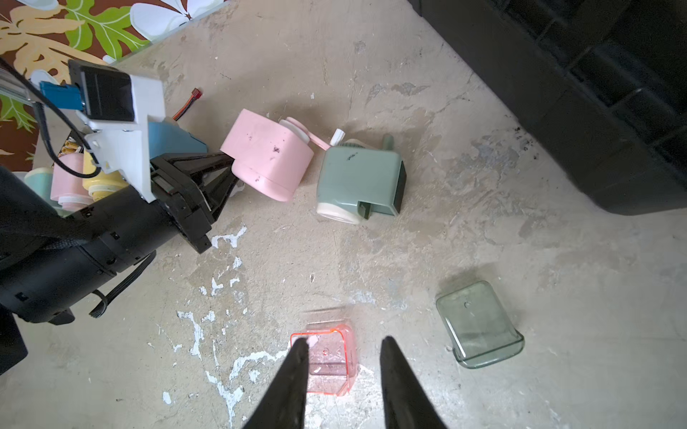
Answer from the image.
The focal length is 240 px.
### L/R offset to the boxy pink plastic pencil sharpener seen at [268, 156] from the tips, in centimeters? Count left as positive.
7.7

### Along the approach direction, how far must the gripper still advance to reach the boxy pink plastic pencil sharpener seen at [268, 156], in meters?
0.182

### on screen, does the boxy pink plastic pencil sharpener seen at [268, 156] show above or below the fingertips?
above

